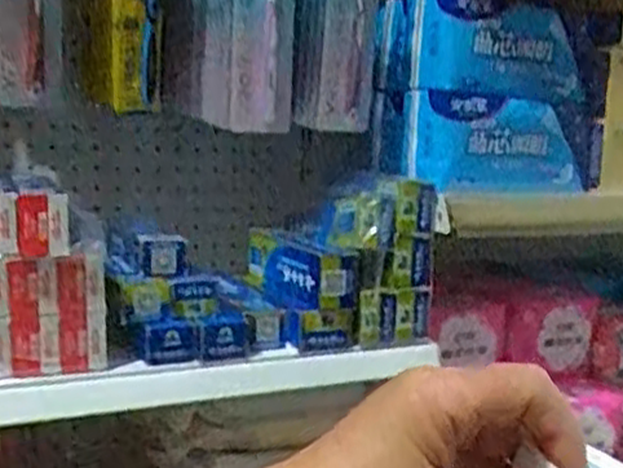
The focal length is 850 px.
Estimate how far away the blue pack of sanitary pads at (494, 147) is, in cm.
93.8
